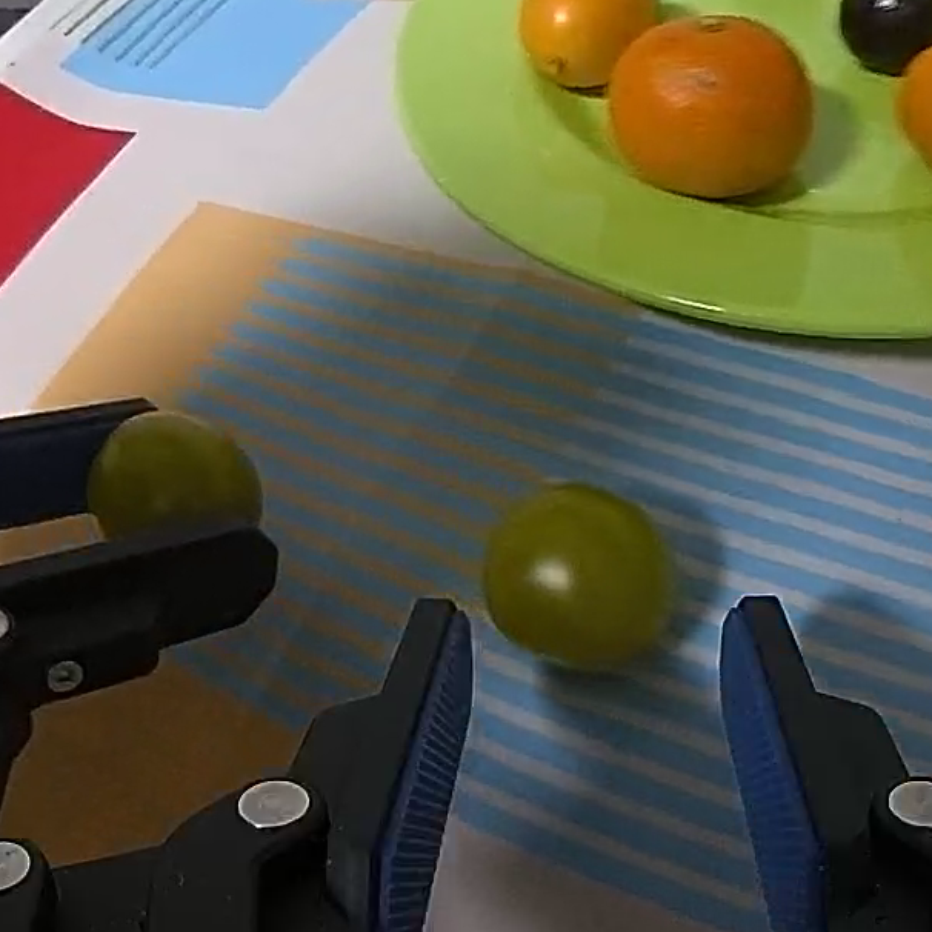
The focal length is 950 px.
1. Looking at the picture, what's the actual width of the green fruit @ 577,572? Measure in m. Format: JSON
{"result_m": 0.028}
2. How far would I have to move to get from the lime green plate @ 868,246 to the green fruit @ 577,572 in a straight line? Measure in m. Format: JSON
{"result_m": 0.085}
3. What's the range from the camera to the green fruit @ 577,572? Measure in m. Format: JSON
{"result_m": 0.132}
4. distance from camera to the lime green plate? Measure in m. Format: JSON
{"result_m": 0.173}
